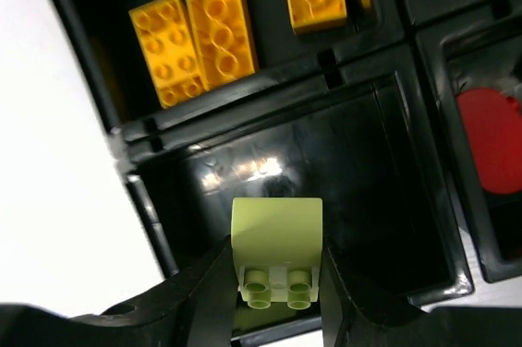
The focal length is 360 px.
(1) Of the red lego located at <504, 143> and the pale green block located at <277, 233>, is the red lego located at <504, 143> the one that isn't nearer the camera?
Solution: Yes
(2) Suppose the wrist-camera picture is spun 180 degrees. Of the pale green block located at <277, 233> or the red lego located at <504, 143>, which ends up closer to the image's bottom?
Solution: The red lego
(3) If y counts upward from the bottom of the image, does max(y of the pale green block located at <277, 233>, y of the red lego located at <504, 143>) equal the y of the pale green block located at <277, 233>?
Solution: No
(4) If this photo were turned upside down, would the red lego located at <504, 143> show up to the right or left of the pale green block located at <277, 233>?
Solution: Left
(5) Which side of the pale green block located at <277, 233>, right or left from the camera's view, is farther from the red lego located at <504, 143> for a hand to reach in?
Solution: Left
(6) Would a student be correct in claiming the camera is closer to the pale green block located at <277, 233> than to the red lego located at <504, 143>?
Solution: Yes
